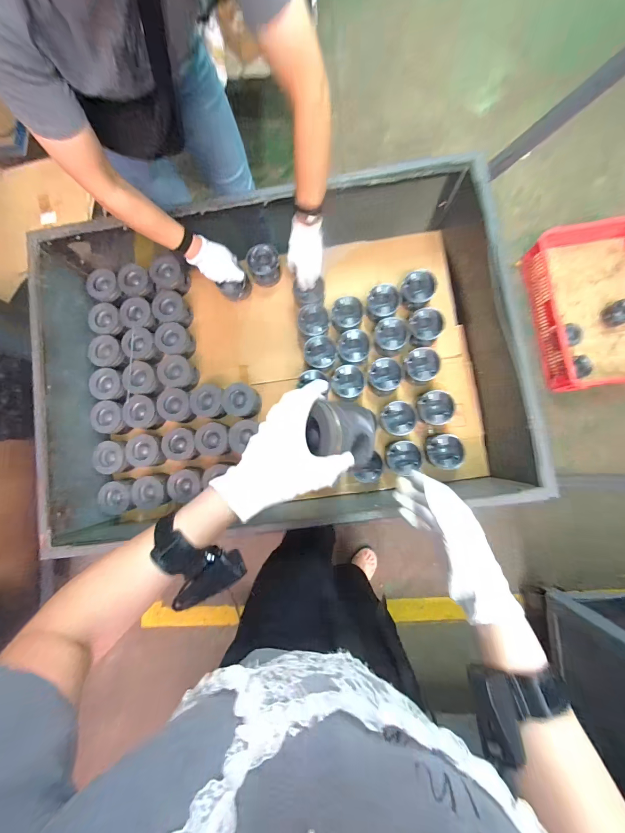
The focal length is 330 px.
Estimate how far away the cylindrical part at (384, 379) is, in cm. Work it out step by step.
Edges: (384, 357), (384, 395)
Real size ≈ 10.6 cm
Size in the image = 395 − 357 = 38 px
Depth = focal length × real size / size in the image = 330 × 10.6 / 38 = 92.1 cm
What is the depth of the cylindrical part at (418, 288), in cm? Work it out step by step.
Edges: (417, 270), (417, 309)
Real size ≈ 10.9 cm
Size in the image = 309 − 270 = 39 px
Depth = focal length × real size / size in the image = 330 × 10.9 / 39 = 92.2 cm
